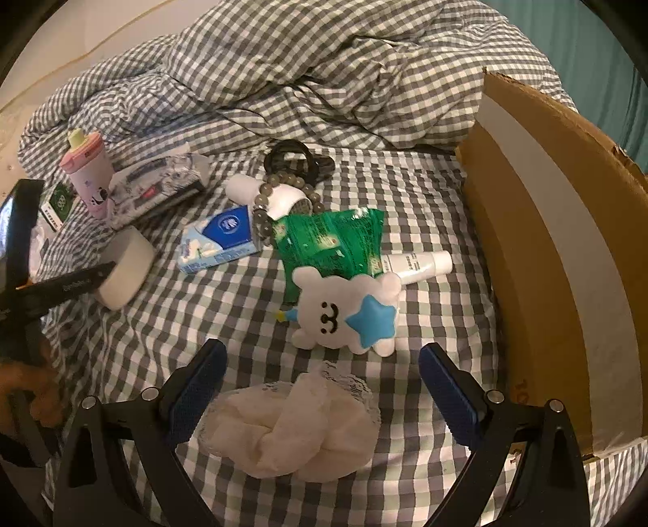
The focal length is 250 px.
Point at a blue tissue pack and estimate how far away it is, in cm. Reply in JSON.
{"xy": [221, 238], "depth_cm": 19.7}
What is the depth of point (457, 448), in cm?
11.2
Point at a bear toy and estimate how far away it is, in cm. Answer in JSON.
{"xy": [338, 311], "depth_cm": 13.7}
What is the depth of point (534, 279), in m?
0.11
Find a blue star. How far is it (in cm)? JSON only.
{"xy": [372, 322], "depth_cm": 13.2}
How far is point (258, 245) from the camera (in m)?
0.21
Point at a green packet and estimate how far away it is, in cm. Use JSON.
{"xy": [340, 244], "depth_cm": 17.3}
